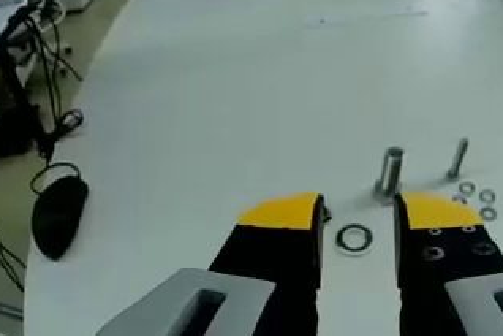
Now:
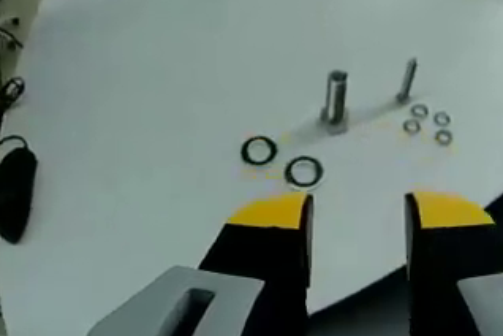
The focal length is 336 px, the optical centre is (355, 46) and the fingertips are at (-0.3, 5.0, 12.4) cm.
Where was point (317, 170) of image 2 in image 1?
[367, 237]
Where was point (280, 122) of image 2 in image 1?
[336, 189]
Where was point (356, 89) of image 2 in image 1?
[410, 165]
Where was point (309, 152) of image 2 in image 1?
[361, 221]
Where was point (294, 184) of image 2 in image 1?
[344, 248]
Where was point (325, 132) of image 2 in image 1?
[377, 202]
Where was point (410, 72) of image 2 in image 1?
[461, 150]
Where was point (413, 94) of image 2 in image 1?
[462, 171]
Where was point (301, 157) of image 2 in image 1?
[353, 225]
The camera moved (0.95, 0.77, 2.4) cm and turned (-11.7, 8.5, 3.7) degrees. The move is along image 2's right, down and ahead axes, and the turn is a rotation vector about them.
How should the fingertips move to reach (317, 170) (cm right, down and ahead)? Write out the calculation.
Same point in image 1: (367, 237)
Lens distortion: too large to triangulate
Estimated depth: about 29.4 cm
Right of the camera: about -3.5 cm
Down from the camera: about 11.5 cm
Offset = (right, down, depth) - fingertips = (-3.5, 11.5, 29.4) - (-0.3, 5.0, 12.4) = (-3.2, 6.5, 17.0) cm
Between the fingers? no
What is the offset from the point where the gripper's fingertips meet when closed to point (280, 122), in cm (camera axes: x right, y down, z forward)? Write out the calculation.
Same point in image 1: (336, 189)
Lens distortion: too large to triangulate
Estimated depth: about 33.1 cm
Right of the camera: about -7.6 cm
Down from the camera: about 7.8 cm
Offset = (right, down, depth) - fingertips = (-7.6, 7.8, 33.1) - (-0.3, 5.0, 12.4) = (-7.3, 2.8, 20.7) cm
Between the fingers? no
